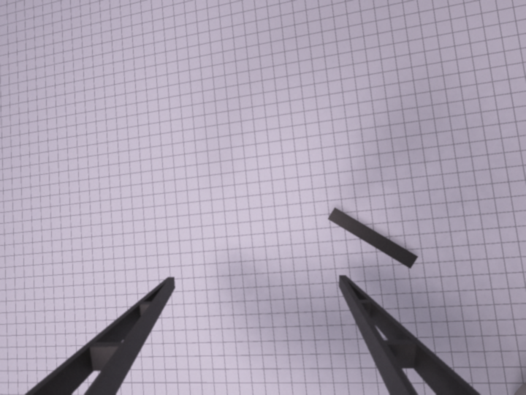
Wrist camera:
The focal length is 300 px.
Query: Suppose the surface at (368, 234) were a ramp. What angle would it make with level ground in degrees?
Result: Approximately 0 deg
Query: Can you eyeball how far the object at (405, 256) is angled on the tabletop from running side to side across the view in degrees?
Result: Approximately 32 deg
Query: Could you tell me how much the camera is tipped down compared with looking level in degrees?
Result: Approximately 79 deg
